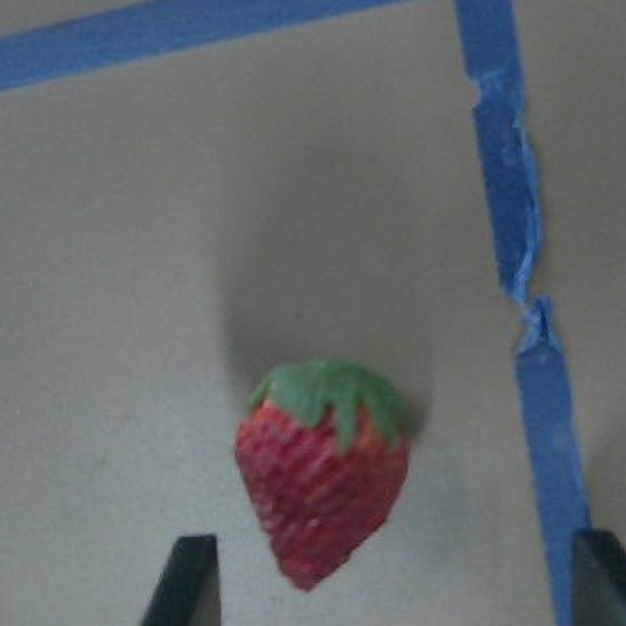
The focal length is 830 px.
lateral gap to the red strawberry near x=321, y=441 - 14 mm left
